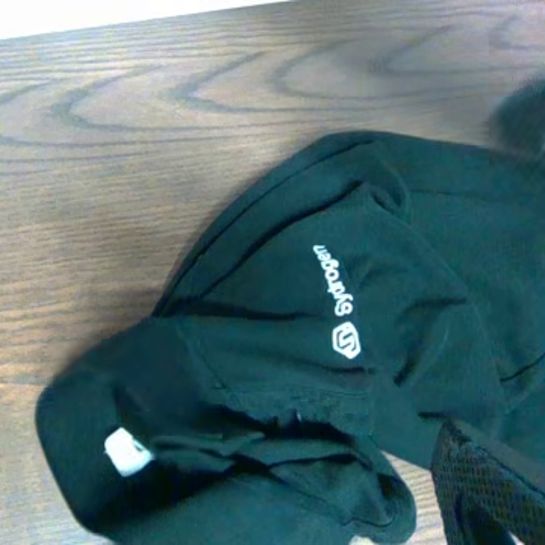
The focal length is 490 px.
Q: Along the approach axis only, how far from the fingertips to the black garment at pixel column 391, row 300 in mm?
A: Still 244 millimeters.
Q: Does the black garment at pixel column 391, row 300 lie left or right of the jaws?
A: Right, that's it.
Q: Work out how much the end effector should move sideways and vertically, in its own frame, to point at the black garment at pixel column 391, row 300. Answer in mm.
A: Move 139 millimeters to the right and 104 millimeters down.
